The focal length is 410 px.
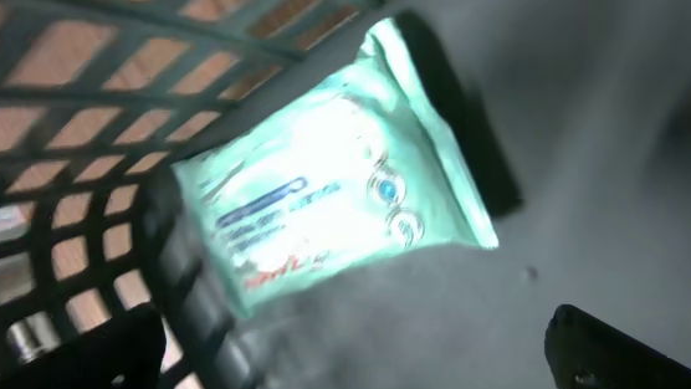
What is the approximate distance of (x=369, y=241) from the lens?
0.15 m

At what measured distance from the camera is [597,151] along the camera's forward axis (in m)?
0.13

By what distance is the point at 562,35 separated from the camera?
125mm

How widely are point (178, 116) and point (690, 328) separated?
19.6 cm

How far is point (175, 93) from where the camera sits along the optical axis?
0.13m

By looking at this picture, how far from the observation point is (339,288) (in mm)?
188

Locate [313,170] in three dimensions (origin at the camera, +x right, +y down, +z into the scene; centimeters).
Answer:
(-1.2, -0.9, 15.1)

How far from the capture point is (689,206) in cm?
12.6

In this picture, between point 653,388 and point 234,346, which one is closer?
point 653,388

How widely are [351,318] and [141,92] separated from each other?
0.426ft

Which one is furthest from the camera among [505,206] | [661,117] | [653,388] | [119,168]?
[119,168]

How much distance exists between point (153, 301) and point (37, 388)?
0.17 m

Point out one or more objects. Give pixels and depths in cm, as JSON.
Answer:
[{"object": "pale green packet", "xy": [329, 203], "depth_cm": 15.2}]

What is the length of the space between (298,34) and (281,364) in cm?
16.9

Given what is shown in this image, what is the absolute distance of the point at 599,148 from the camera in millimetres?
131

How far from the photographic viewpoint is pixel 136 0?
81 mm

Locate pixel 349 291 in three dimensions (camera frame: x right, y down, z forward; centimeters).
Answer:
(0.2, 4.4, 18.7)

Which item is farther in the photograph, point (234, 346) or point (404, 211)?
point (234, 346)
